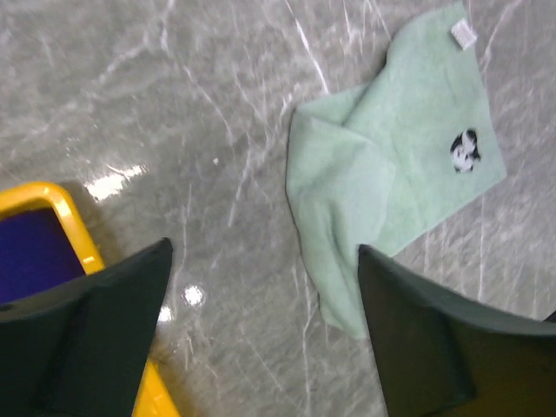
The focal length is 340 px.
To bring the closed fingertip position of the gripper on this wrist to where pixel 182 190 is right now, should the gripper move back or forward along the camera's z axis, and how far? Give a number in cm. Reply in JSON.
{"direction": "forward", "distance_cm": 17.6}

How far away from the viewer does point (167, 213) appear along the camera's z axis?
322 mm

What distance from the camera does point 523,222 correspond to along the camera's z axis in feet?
1.691

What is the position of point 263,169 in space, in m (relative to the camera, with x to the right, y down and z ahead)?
(-0.014, -0.042, 0.355)

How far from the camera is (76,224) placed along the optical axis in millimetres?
240

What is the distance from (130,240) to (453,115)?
1.383 feet

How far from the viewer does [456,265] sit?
1.536 ft

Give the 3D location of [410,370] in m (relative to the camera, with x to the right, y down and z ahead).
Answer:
(0.036, 0.043, 0.090)

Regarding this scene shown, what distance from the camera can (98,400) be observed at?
9.2 centimetres

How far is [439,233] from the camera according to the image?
45.2 cm

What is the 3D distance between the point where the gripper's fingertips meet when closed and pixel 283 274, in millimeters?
228

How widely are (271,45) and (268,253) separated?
216mm

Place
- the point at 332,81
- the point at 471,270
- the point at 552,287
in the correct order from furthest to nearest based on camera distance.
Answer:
the point at 552,287
the point at 471,270
the point at 332,81

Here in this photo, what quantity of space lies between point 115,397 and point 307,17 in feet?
1.243

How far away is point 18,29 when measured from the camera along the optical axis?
27.0 centimetres

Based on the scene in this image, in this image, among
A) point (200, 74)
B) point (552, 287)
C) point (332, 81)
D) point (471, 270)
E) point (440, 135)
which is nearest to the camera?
point (200, 74)

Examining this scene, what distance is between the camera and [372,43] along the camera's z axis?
0.393 metres

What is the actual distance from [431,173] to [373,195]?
9.6cm

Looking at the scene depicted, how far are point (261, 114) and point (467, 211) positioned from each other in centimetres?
32.1

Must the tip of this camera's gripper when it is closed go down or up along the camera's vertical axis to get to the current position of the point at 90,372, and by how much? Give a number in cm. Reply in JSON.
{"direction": "down", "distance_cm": 2.4}

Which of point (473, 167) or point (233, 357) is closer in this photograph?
point (233, 357)

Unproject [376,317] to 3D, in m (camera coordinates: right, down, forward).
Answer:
(0.036, 0.038, 0.121)

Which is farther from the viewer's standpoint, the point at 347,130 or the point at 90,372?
the point at 347,130

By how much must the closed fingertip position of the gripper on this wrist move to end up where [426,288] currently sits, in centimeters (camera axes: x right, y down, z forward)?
(4.8, 0.4, -5.4)

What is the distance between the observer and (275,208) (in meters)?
0.363

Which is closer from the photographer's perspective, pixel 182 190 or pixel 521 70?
pixel 182 190

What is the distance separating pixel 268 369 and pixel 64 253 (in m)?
0.241
